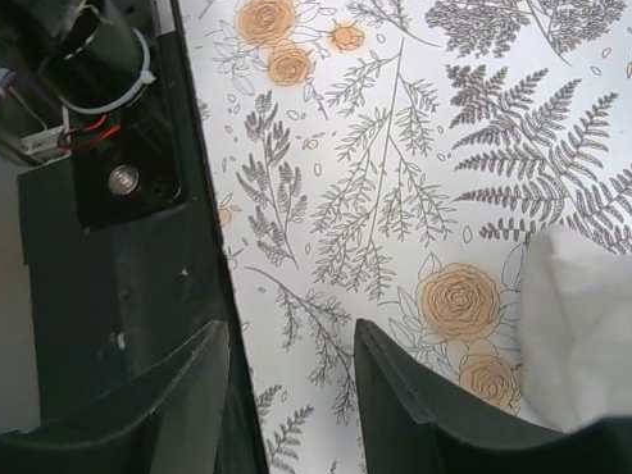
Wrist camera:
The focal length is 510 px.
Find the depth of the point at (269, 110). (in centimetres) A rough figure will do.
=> 31 cm from the camera.
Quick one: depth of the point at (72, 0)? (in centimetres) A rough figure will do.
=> Estimated at 24 cm.
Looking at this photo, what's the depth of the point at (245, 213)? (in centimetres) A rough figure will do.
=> The point at (245, 213) sits about 29 cm away.
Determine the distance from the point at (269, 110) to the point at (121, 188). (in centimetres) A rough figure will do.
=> Roughly 10 cm.
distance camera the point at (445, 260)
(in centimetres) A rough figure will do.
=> I'd estimate 26 cm.
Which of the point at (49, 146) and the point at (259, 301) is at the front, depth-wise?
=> The point at (259, 301), it seems.
